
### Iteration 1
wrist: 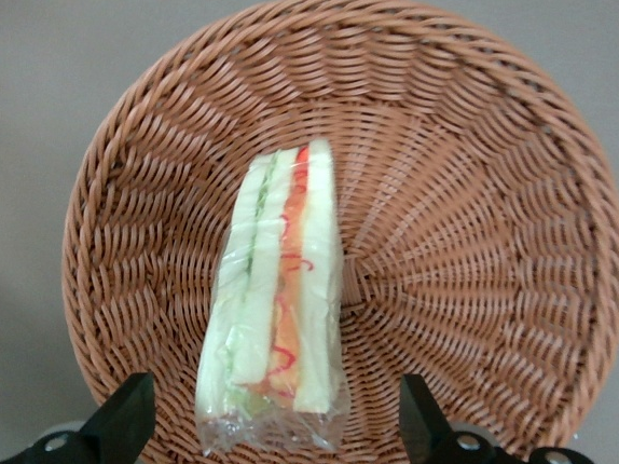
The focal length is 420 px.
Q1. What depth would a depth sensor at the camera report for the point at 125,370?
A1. 24.2 centimetres


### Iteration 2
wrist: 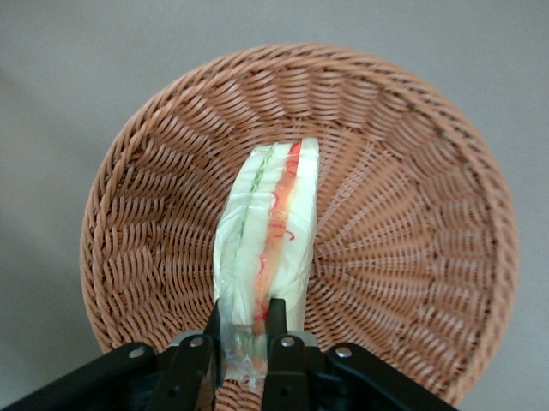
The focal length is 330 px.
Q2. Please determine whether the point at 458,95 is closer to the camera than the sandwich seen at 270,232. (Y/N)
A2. N

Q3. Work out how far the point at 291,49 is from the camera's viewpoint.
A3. 20.4 centimetres

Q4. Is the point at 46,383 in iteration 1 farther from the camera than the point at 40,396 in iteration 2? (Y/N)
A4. Y


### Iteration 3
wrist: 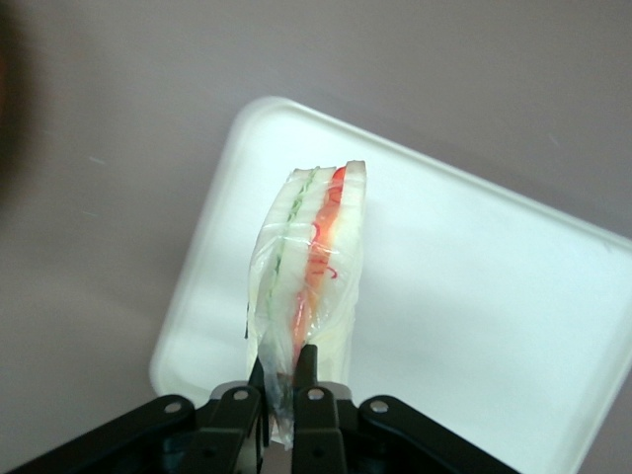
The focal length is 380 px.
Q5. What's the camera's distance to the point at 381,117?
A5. 30.5 centimetres


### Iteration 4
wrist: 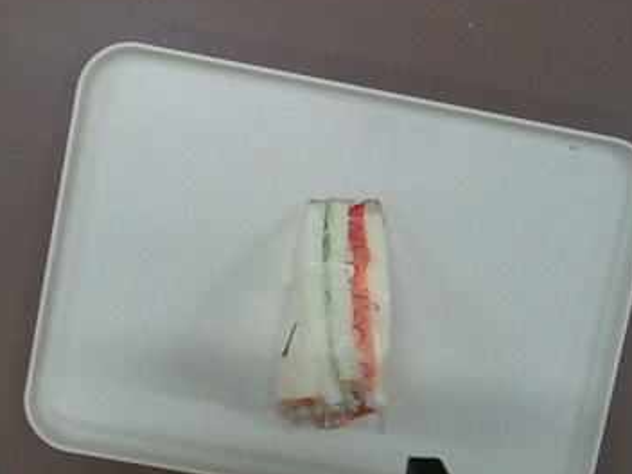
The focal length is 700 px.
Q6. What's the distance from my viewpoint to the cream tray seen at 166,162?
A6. 44.2 centimetres

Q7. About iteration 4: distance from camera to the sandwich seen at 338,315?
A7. 43.5 centimetres

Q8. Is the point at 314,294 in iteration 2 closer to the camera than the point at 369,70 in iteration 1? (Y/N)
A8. N

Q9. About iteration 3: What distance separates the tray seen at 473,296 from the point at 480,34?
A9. 21.1 centimetres

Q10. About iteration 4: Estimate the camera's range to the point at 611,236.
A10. 47.6 centimetres

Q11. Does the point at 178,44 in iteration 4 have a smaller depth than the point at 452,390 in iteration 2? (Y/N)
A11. N

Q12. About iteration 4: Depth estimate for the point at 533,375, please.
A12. 47.5 centimetres

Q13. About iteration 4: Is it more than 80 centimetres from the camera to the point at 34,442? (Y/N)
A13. N

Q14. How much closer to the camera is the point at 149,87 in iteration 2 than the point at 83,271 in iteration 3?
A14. 4.7 centimetres

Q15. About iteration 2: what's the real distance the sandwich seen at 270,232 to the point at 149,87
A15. 17.9 centimetres

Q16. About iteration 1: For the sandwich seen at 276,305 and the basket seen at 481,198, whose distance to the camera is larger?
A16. the basket

